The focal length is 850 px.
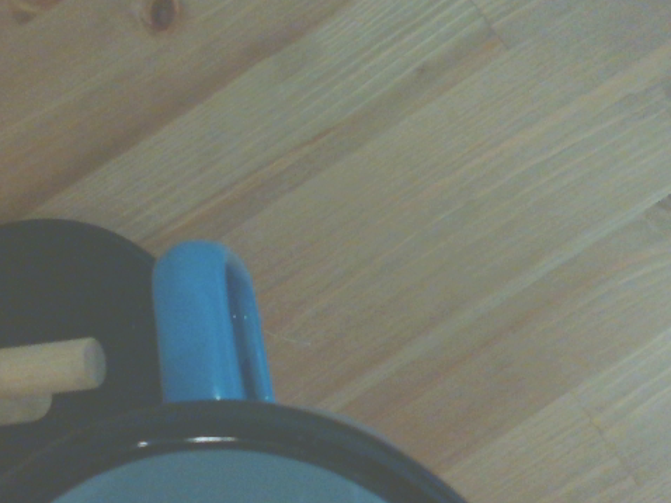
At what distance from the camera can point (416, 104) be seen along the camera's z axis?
0.391 meters

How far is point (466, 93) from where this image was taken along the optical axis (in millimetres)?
391

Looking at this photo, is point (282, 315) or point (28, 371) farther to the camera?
point (282, 315)

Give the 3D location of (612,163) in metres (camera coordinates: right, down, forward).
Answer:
(0.123, -0.039, 0.383)

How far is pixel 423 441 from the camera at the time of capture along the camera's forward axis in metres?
0.368

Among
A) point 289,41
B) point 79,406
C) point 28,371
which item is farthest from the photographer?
point 289,41

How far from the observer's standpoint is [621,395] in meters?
0.368

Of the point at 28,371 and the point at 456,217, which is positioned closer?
the point at 28,371

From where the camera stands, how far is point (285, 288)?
38.0 centimetres

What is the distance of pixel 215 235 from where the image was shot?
1.264 feet

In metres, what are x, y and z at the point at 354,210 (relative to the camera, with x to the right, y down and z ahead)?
(0.009, -0.019, 0.384)

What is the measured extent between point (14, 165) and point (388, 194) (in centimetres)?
17.5

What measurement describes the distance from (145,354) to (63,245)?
6.2 centimetres

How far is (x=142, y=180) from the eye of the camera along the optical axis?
15.38 inches

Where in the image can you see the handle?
(209, 323)

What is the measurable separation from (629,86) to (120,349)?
0.254m

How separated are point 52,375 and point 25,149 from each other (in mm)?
220

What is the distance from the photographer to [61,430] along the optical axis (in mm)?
362
